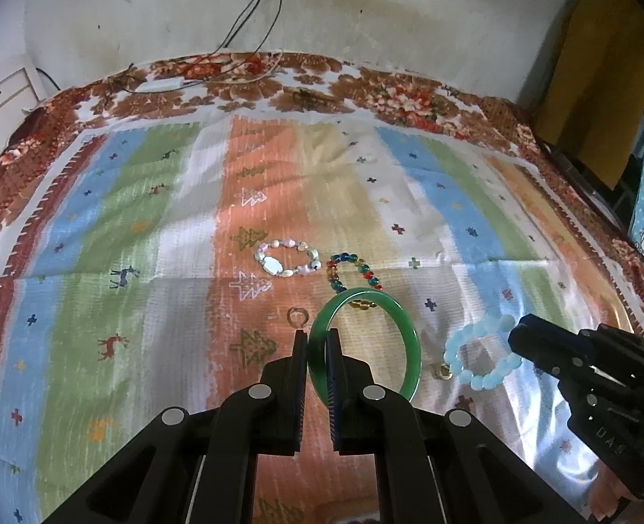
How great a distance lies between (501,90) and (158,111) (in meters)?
1.295

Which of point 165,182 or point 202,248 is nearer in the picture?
point 202,248

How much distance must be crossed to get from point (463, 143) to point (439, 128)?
7.9 centimetres

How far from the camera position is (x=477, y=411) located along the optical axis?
21.5 centimetres

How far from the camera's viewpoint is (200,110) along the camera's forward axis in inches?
20.61

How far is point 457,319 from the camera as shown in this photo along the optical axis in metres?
0.283

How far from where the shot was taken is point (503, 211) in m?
0.473

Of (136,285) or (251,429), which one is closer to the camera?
(251,429)

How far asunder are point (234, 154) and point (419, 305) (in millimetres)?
357

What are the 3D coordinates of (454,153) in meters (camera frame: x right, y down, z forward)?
(0.329, -0.272, 0.601)

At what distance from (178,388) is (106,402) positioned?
72 mm

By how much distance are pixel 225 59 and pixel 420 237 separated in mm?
794

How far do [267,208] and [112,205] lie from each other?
0.228 metres

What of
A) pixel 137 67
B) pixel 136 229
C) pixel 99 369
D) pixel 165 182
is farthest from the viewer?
pixel 137 67

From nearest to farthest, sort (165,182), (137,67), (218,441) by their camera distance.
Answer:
(218,441)
(165,182)
(137,67)

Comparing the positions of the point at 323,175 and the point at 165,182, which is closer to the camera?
the point at 165,182

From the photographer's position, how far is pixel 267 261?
0.293m

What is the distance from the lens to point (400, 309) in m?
0.152

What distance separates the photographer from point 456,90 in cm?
84.6

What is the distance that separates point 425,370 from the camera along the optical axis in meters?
0.242

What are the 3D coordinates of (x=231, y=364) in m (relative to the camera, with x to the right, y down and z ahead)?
(-0.076, 0.086, 0.215)

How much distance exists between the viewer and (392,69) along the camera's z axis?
0.805m

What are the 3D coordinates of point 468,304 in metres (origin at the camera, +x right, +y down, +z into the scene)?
(0.176, 0.050, 0.300)
